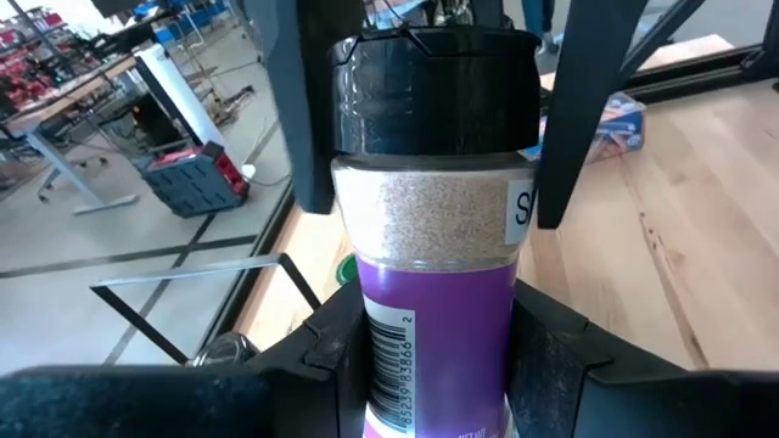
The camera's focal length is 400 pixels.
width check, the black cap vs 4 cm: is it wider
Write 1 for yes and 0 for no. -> 0
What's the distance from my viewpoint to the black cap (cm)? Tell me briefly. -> The black cap sits about 6.3 cm away.
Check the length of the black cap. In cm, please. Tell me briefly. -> 3.8 cm end to end.
